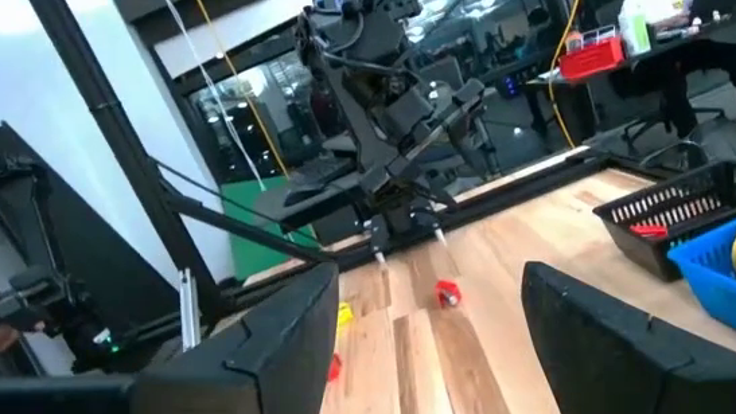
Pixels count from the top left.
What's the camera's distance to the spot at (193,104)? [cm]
327.5 cm.
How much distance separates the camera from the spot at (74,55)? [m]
0.636 m.
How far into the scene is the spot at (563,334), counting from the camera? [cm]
8.3 cm.
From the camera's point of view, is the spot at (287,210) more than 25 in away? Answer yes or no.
Yes.
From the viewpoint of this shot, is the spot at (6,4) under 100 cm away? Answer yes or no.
No.
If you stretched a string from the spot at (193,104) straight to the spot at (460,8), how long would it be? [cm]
219.8 cm.
